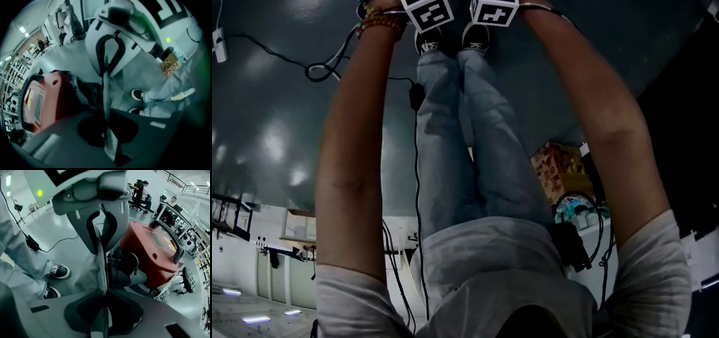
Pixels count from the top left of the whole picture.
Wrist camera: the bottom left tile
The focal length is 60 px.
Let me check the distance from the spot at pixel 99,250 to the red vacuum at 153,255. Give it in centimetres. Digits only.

10.7

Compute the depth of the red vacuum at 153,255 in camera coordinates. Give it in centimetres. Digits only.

10.0

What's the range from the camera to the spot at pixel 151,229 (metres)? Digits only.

0.167

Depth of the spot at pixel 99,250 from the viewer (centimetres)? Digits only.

12.0

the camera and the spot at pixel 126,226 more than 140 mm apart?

No

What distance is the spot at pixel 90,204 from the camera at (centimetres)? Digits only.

6.9

